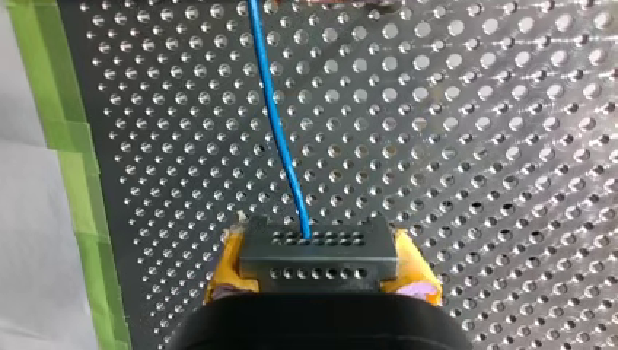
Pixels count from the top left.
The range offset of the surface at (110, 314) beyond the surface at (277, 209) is 96 mm.
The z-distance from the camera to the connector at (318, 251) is 113 mm.
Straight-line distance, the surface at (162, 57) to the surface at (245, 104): 74 mm.
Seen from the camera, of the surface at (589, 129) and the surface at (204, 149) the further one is the surface at (204, 149).
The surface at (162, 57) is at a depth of 335 mm.
